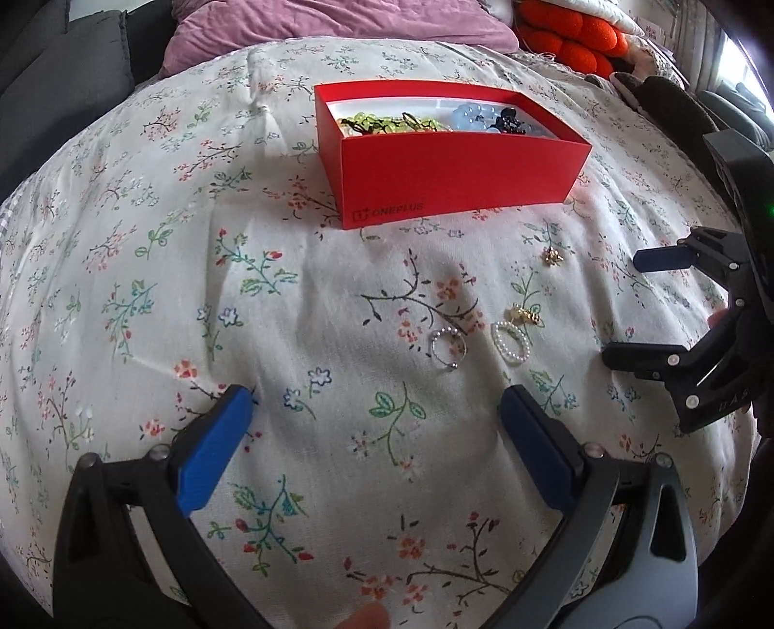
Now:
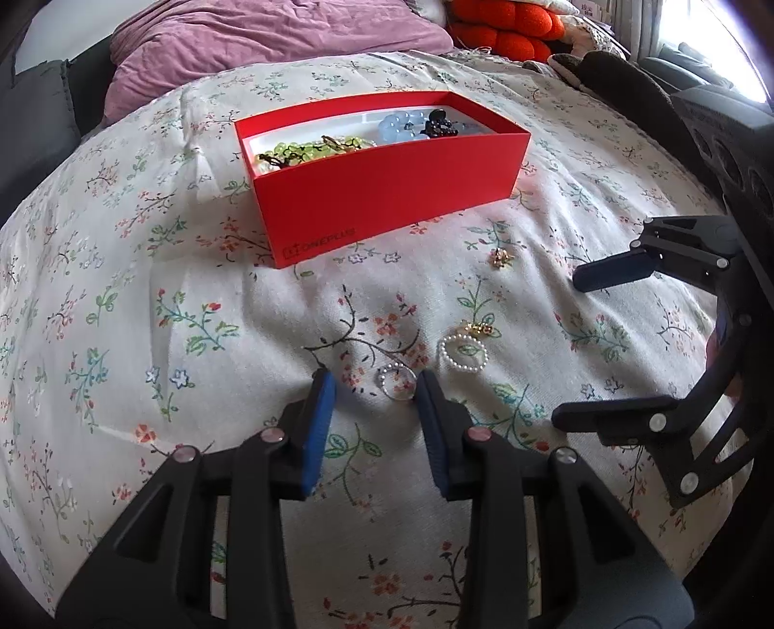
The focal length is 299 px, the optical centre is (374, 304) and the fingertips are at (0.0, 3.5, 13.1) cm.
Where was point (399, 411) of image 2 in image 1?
[448, 375]
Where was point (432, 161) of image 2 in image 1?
[500, 154]
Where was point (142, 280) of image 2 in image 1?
[201, 220]
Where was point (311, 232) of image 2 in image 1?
[383, 200]
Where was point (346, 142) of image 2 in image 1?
[423, 123]
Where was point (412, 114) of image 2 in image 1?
[484, 108]
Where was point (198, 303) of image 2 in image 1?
[259, 249]
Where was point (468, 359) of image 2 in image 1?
[514, 343]
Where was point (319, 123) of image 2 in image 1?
[396, 100]
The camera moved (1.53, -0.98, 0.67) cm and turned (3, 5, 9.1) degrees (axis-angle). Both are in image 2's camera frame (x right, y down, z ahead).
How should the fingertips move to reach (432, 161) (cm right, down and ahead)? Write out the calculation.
Same point in image 1: (500, 154)
Lens distortion: too large to triangulate
Depth by eye ≈ 14.4 cm
Right of the camera ≈ 3.1 cm
Down from the camera ≈ -7.6 cm
From the fingertips = (right, down, depth) - fingertips = (3.1, -7.6, 14.4) - (0.0, 3.5, 13.1) = (3.1, -11.1, 1.3) cm
Would closing now pinch that exact spot? no
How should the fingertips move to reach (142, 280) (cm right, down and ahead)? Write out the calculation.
Same point in image 1: (201, 220)
Lens distortion: too large to triangulate
Depth by eye ≈ 13.6 cm
Right of the camera ≈ -13.6 cm
Down from the camera ≈ -1.4 cm
From the fingertips = (right, down, depth) - fingertips = (-13.6, -1.4, 13.6) - (0.0, 3.5, 13.1) = (-13.6, -4.9, 0.5) cm
Would closing now pinch that exact spot? no
